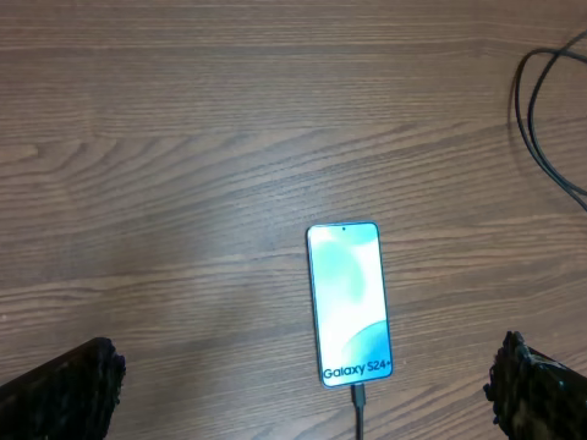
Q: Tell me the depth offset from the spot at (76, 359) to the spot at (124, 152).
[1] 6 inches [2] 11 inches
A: 2
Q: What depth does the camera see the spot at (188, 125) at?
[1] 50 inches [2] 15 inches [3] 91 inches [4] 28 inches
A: 2
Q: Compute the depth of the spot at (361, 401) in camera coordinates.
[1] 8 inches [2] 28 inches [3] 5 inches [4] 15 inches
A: 4
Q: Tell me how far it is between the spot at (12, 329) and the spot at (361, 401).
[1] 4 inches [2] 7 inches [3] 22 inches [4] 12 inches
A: 4
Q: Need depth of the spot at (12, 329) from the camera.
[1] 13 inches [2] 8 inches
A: 1
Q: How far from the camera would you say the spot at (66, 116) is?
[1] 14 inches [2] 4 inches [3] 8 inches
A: 1
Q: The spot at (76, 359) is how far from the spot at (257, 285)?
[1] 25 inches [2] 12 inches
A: 2
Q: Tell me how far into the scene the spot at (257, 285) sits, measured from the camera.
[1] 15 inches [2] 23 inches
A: 1
